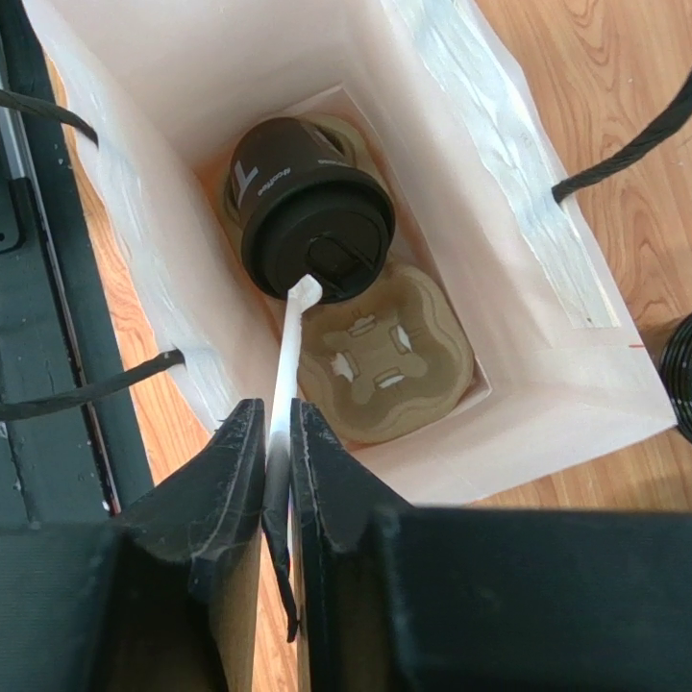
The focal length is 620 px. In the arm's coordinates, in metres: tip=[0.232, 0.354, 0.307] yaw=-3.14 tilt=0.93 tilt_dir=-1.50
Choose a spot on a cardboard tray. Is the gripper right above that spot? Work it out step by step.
Cardboard tray: pixel (390, 353)
Spot straight below the gripper: (315, 387)
Error right in the image ≈ 0.050 m
Error up in the image ≈ 0.023 m
Image right, in the arm's axes = (cos(yaw), sin(yaw)) = (cos(-3.14), sin(-3.14)) = (-1.000, -0.002)
Image up, in the arm's axes = (-sin(yaw), cos(yaw)) = (0.002, -1.000)
Move = error right × image right + error up × image up = 0.050 × (-1.000, -0.002) + 0.023 × (0.002, -1.000) = (-0.050, -0.023) m
New position = tip + move = (0.232, 0.354) + (-0.050, -0.023) = (0.182, 0.331) m
Length of the move = √((-0.050)² + (-0.023)²) = 0.055 m
Lined up (within 0.02 m)? 0.055 ≥ 0.02, so no
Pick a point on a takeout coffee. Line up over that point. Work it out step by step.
Takeout coffee: pixel (312, 217)
Spot straight below the gripper: (315, 387)
Error right in the image ≈ 0.003 m
Error up in the image ≈ 0.090 m
Image right, in the arm's axes = (cos(yaw), sin(yaw)) = (cos(-3.14), sin(-3.14)) = (-1.000, -0.002)
Image up, in the arm's axes = (-sin(yaw), cos(yaw)) = (0.002, -1.000)
Move = error right × image right + error up × image up = 0.003 × (-1.000, -0.002) + 0.090 × (0.002, -1.000) = (-0.003, -0.090) m
New position = tip + move = (0.232, 0.354) + (-0.003, -0.090) = (0.229, 0.264) m
Length of the move = √((-0.003)² + (-0.090)²) = 0.090 m
Lined up before the move (within 0.02 m)? 0.090 ≥ 0.02, so no
